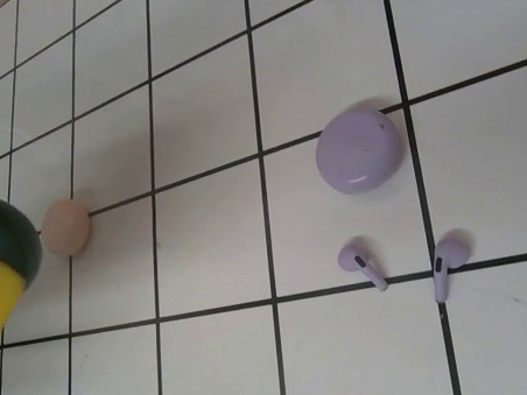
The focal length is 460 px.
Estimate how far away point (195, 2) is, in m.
0.371
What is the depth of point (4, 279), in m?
0.182
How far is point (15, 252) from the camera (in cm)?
18.5
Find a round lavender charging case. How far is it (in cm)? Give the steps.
Position in the image: (359, 148)
Endpoints: (320, 170), (397, 131)
Apparent span = √((397 - 320)² + (170 - 131)²) = 86 px
True span ≈ 4.7 cm
Distance from the camera = focal length × true span / apparent span = 460 × 4.7 / 86 = 25.1 cm
